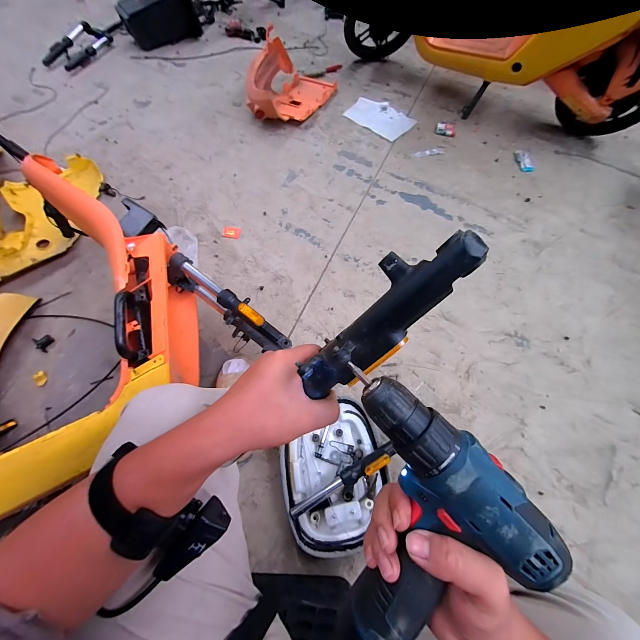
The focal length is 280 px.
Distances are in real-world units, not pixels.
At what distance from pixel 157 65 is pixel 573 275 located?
2.317 metres

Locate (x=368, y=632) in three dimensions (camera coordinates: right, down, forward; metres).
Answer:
(0.037, 0.239, 0.212)

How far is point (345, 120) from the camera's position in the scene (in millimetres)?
1363

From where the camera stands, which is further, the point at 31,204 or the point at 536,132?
the point at 536,132

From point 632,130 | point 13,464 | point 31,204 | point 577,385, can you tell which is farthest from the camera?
point 632,130

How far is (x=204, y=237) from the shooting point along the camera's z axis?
104.6cm

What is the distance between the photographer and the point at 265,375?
0.820 ft

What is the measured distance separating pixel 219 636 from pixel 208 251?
986mm

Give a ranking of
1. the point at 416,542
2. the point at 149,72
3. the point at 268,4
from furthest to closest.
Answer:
1. the point at 268,4
2. the point at 149,72
3. the point at 416,542

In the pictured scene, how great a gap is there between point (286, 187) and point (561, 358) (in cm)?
119.1

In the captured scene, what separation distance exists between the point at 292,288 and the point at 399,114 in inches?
43.58

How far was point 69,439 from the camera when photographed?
0.513 metres

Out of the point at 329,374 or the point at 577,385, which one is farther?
the point at 577,385

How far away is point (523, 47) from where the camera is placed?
3.677 feet

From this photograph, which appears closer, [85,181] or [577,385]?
[577,385]

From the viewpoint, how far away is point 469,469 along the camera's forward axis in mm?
194

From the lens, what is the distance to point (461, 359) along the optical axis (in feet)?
2.959

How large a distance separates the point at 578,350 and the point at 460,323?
385 mm

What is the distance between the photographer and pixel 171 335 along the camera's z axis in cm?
74.4

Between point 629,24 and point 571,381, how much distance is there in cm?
120.1

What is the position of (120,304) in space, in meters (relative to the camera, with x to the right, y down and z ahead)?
(-0.387, -0.029, 0.536)

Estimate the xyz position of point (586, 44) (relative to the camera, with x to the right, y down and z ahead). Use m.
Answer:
(0.974, -1.010, 1.011)

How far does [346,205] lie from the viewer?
113.9 centimetres
